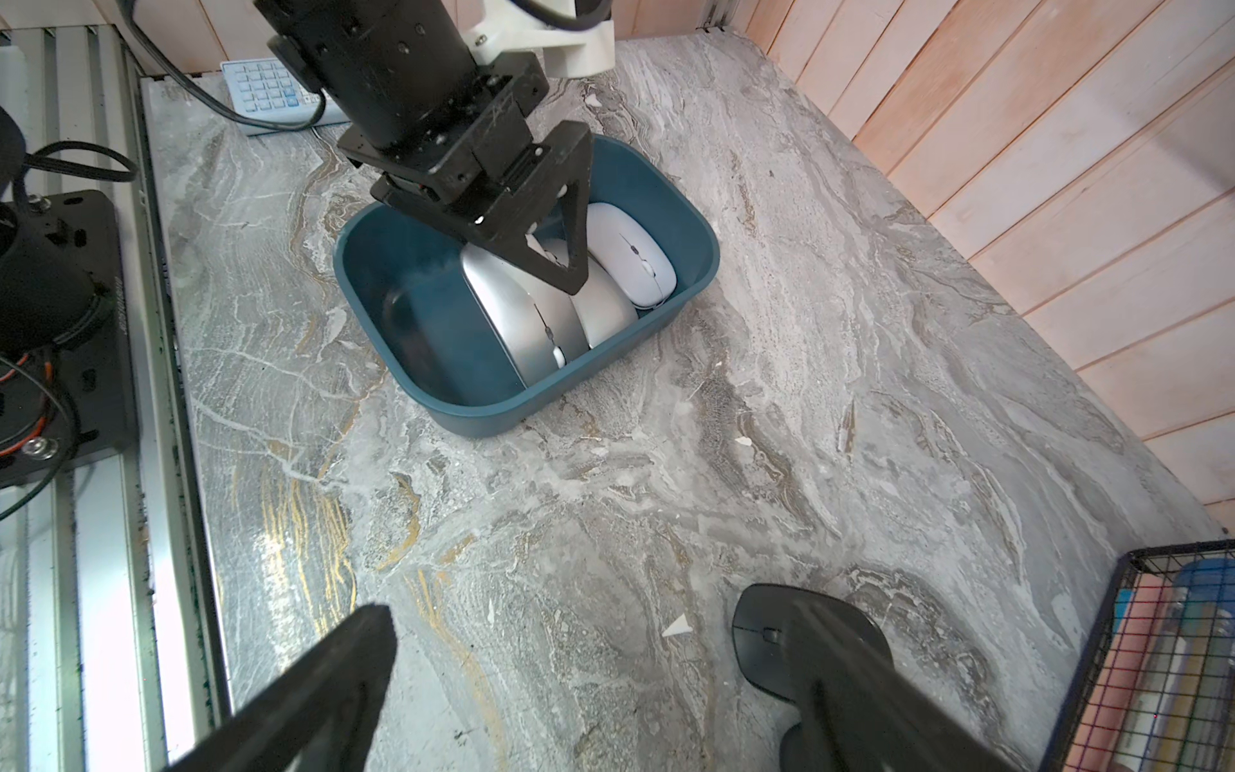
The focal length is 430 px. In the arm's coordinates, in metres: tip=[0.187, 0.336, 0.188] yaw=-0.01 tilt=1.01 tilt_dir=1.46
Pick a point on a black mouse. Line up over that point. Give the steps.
Black mouse: at (765, 604)
Where the gripper would land: (541, 644)
Offset right in the image ~ 0.130 m
Offset up in the image ~ 0.021 m
Image right, in the arm's axes = (cos(yaw), sin(yaw)) = (cos(-0.01), sin(-0.01)) = (1.000, -0.010)
Image up, in the arm's axes = (-sin(yaw), cos(yaw)) = (0.010, 1.000)
Move = offset right * image right + offset up * image up = 0.130 * (1.000, -0.010) + 0.021 * (0.010, 1.000) = (0.130, 0.020) m
Goal = tip + move = (0.187, 0.336) + (0.130, 0.020) = (0.317, 0.356) m
Distance to move = sqrt(0.130**2 + 0.020**2) = 0.132 m
Lined up already (within 0.02 m)? 0.132 >= 0.02, so no
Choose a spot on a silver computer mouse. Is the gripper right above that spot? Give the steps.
Silver computer mouse: at (529, 309)
Where the gripper would land: (541, 644)
Offset right in the image ~ -0.026 m
Offset up in the image ~ 0.182 m
Image right, in the arm's axes = (cos(yaw), sin(yaw)) = (cos(-0.01), sin(-0.01)) = (1.000, -0.010)
Image up, in the arm's axes = (-sin(yaw), cos(yaw)) = (0.010, 1.000)
Move = offset right * image right + offset up * image up = -0.026 * (1.000, -0.010) + 0.182 * (0.010, 1.000) = (-0.024, 0.182) m
Goal = tip + move = (0.187, 0.336) + (-0.024, 0.182) = (0.163, 0.518) m
Distance to move = sqrt((-0.024)**2 + 0.182**2) = 0.184 m
Lined up (within 0.02 m)? 0.184 >= 0.02, so no
